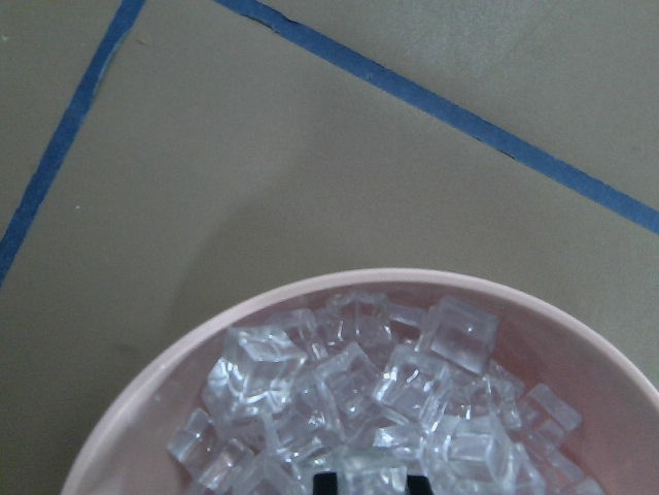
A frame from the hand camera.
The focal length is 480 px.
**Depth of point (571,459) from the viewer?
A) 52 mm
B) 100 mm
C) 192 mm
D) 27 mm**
C

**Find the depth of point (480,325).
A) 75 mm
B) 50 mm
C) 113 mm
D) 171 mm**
D

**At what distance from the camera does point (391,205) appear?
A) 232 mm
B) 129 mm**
A

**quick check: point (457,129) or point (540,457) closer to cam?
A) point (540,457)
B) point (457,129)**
A

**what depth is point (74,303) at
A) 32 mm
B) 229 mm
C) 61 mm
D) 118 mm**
B

